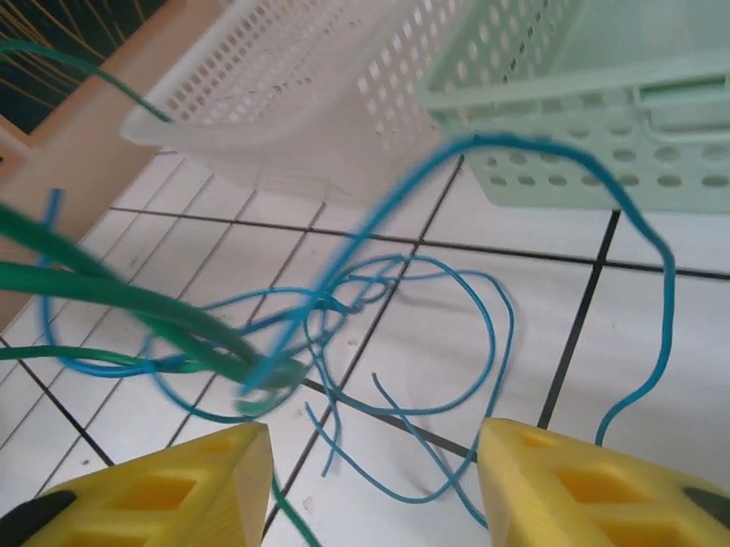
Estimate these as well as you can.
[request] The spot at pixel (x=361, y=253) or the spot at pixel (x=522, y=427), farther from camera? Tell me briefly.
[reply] The spot at pixel (x=361, y=253) sits farther back.
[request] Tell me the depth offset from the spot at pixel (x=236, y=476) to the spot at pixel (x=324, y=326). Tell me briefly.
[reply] Around 19.3 cm deeper.
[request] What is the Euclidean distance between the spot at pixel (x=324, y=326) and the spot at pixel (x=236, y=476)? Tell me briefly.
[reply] Approximately 19.3 cm.
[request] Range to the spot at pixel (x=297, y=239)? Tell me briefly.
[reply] That's 33.2 cm.
